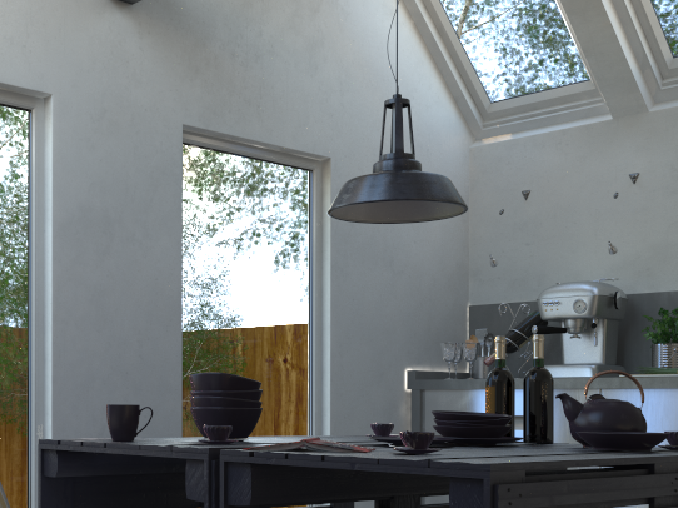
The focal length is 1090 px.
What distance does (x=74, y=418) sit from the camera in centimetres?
424

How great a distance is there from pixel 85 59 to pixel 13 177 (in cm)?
59

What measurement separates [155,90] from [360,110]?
137 cm

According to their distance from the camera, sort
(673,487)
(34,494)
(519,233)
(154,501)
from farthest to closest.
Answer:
(519,233), (34,494), (154,501), (673,487)

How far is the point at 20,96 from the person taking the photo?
4274 mm

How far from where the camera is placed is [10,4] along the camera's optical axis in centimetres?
422

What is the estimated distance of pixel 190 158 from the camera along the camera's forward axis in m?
4.97

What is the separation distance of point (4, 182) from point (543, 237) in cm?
306

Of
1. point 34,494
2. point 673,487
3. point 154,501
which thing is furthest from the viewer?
point 34,494

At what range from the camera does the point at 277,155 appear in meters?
5.38

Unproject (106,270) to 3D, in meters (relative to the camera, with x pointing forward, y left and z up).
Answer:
(4.44, 0.94, -0.06)

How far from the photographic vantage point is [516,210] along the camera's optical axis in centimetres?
629

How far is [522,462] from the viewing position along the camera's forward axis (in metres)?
2.32

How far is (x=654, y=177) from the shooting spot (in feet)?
19.1

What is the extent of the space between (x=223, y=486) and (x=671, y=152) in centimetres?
375

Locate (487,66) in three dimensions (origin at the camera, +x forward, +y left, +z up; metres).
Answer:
(6.34, -0.77, 0.98)

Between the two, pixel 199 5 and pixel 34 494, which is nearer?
pixel 34 494

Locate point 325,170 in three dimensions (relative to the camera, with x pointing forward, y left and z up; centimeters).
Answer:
(561, 7, 41)

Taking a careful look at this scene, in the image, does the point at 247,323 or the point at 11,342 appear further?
the point at 247,323

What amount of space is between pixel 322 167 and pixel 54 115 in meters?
1.67

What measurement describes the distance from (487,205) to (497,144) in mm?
332

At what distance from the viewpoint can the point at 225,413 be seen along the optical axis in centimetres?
327

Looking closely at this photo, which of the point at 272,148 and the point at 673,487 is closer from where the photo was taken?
the point at 673,487
